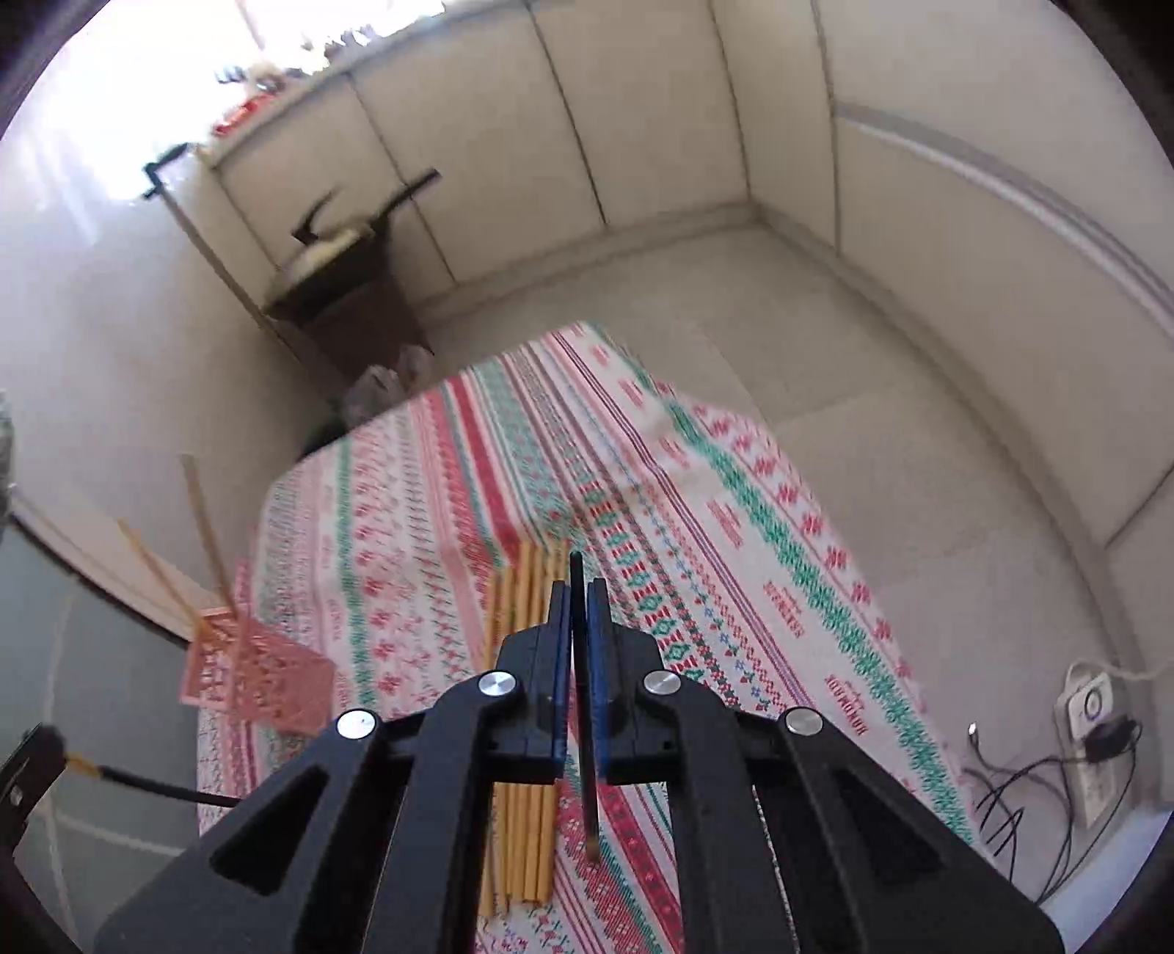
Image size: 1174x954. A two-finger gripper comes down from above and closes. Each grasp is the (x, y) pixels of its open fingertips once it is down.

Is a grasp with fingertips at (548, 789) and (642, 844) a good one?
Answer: Yes

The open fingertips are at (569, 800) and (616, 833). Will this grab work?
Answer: Yes

